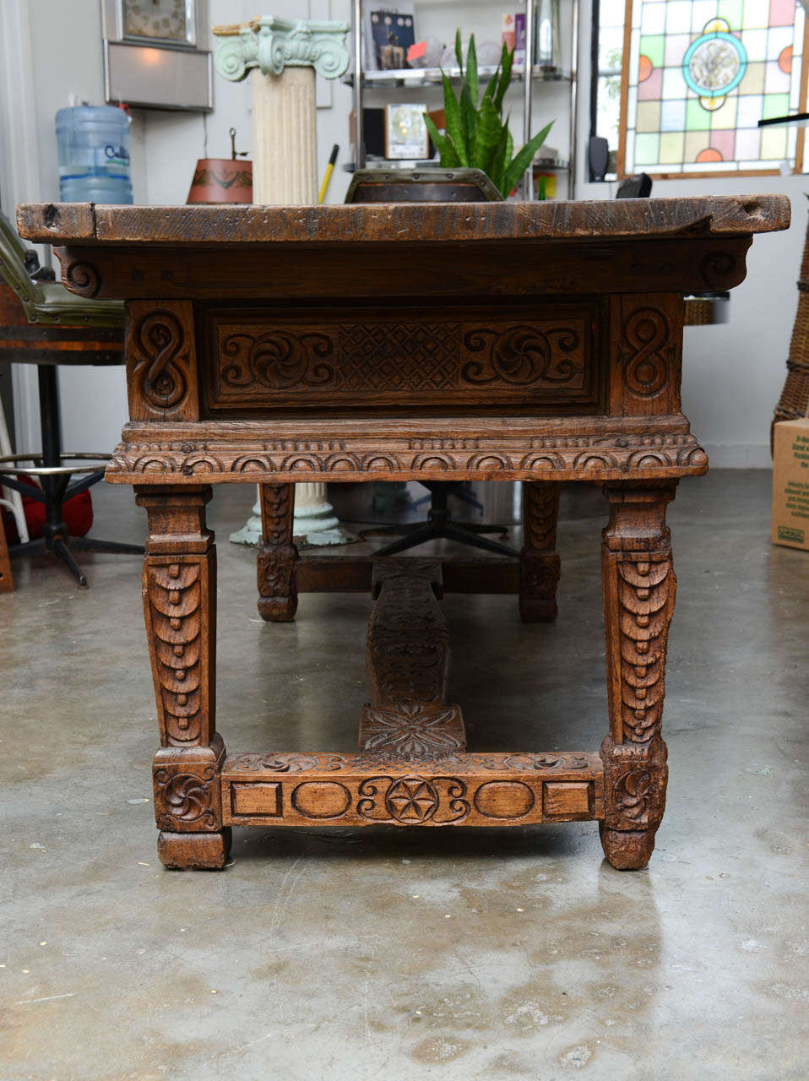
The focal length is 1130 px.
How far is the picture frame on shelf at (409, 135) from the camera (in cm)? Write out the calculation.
Opposite edges: (406, 103), (406, 161)
Real size ≈ 28.5 cm
Size in pixels = 161 − 103 = 58 px
Distance = focal length × real size / size in pixels = 1130 × 28.5 / 58 = 555.3 cm
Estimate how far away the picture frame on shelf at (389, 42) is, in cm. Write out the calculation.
Opposite edges: (392, 9), (392, 70)
Real size ≈ 30.1 cm
Size in pixels = 70 − 9 = 61 px
Distance = focal length × real size / size in pixels = 1130 × 30.1 / 61 = 557.6 cm
